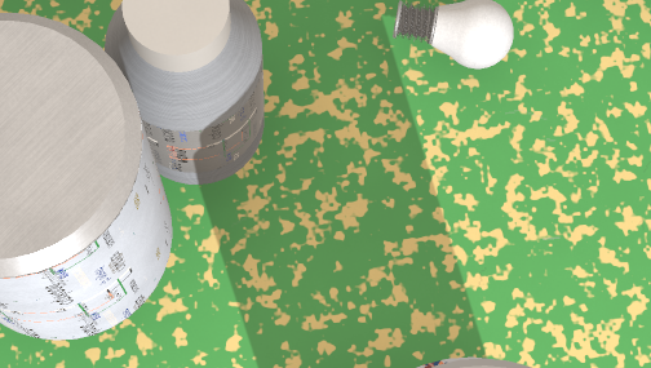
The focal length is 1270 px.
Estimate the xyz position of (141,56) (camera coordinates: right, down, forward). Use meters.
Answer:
(-0.053, -0.037, 0.367)

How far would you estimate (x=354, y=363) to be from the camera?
0.432 meters

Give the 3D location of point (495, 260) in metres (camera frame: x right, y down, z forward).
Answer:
(0.059, 0.027, 0.444)

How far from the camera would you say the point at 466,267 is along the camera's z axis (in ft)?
1.454

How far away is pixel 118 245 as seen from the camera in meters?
0.355

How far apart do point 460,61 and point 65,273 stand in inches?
6.86

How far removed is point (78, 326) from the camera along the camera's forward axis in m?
0.407

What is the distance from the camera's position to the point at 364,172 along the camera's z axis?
45.1cm

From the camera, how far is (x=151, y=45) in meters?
0.356

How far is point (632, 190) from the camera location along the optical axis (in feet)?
1.487

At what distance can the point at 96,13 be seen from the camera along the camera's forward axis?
0.464m

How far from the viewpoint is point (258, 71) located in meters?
0.391

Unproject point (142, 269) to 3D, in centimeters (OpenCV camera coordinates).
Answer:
(-5.7, 2.7, 39.8)
